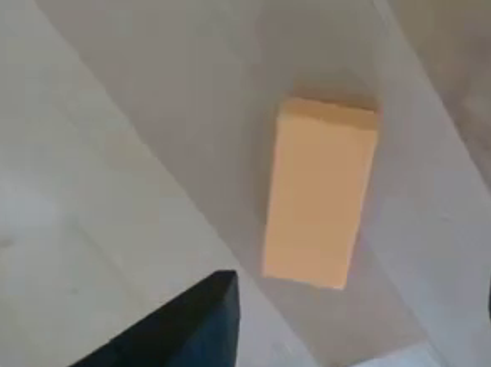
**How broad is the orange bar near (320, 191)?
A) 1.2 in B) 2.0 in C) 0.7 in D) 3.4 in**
A

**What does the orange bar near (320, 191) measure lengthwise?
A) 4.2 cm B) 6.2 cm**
B

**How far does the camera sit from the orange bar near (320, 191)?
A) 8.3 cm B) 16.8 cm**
B

